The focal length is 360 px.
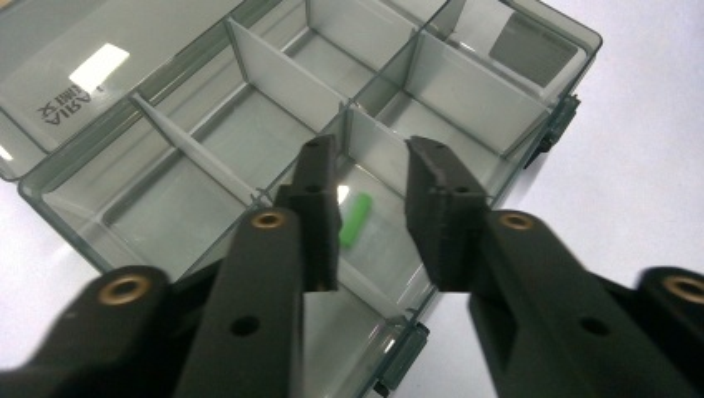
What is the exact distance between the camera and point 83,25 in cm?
18.6

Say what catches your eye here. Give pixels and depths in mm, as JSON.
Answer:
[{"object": "box", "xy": [583, 37], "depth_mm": 156}]

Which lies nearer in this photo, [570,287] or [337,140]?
[570,287]

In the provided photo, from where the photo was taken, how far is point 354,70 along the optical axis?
0.19 meters

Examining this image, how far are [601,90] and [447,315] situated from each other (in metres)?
0.15

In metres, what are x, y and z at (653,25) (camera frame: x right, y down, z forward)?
(0.183, -0.106, 0.218)

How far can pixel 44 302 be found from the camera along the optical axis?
0.14 meters

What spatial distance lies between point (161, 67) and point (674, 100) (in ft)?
0.85

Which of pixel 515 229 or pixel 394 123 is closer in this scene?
pixel 515 229

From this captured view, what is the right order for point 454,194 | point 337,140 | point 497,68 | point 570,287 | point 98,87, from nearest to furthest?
1. point 570,287
2. point 454,194
3. point 337,140
4. point 98,87
5. point 497,68

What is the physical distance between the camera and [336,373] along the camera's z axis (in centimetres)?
14.1

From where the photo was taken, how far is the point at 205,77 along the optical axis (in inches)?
7.19

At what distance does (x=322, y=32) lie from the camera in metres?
0.20

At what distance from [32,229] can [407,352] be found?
164mm

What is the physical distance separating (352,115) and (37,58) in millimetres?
165

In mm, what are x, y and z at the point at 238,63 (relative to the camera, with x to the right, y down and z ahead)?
(-54, -64, 169)

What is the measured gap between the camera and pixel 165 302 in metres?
0.06

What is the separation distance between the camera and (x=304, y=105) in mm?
161
